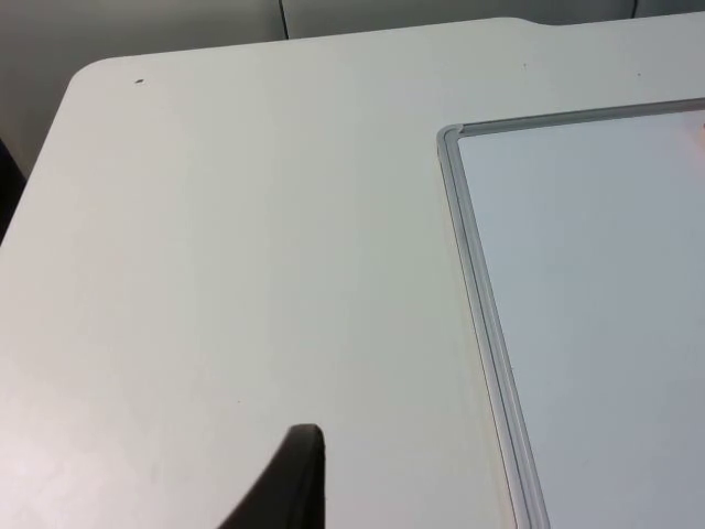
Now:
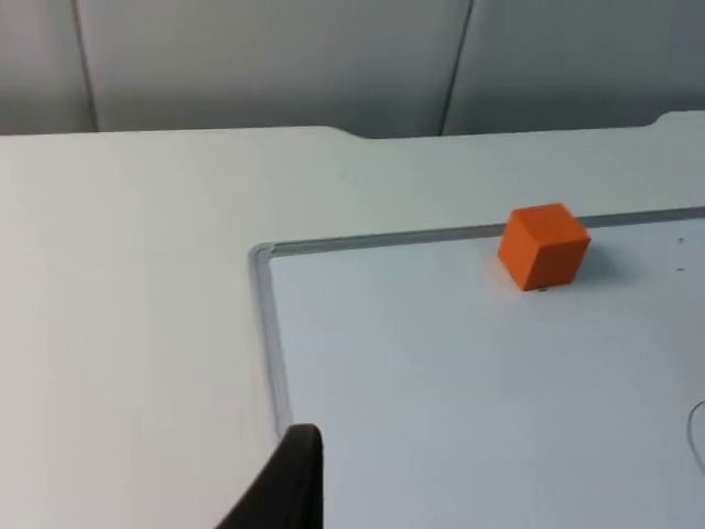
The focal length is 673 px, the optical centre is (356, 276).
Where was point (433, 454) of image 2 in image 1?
[631, 315]
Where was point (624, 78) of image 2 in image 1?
out of view
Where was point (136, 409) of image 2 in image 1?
[346, 268]
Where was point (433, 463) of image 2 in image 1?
[631, 323]
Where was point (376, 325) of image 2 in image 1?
[570, 201]
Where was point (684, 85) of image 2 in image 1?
out of view
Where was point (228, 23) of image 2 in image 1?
out of view
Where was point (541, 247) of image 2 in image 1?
out of view
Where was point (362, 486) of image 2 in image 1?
[558, 339]
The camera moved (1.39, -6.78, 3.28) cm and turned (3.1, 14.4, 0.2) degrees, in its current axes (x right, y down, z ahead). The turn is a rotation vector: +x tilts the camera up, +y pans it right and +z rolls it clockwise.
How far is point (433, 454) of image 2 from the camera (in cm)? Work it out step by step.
Match in image 1: (631, 315)
Lens distortion: small
Without the rotation = (631, 315) rotated by (-3.1, -14.4, -0.2) degrees = (449, 347)
Shift in y = 347 - 454 = -107 px
Pixels from centre = 347 - 276 = 71 px
Depth = (focal length * move down - pixels from centre * move ahead) / shift = (673 * (-6.78) - 71 * 3.28) / (-107) = (-4562.94 - 232.88) / (-107) = -4795.82 / (-107) = 44.8 cm
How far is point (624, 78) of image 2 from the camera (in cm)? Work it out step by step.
Match in image 1: out of view, so can't triangulate
Depth by eye ≈ 81.8 cm
